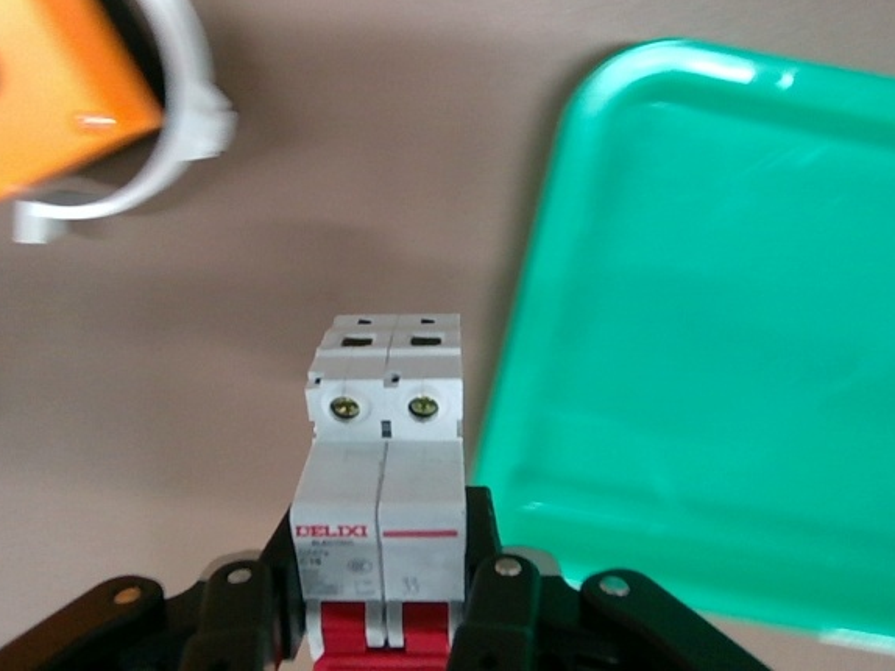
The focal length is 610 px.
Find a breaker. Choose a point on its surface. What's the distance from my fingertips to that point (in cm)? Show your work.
Where the fingertips would meet: at (391, 518), depth ≈ 16.4 cm
Breaker: at (376, 515), depth ≈ 12.3 cm
Ahead = object depth − fingertip depth = 12.3 − 16.4 = -4.1 cm
Right of the fingertips ≈ 0.0 cm
Down from the fingertips ≈ -1.6 cm
Total distance = √(ahead² + right² + down²) = √((-4.1)² + 0.0² + (-1.6)²) = 4.4 cm
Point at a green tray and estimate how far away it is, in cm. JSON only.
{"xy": [705, 422], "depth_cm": 30.2}
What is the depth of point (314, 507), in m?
0.124
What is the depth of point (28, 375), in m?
0.322
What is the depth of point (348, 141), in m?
0.262
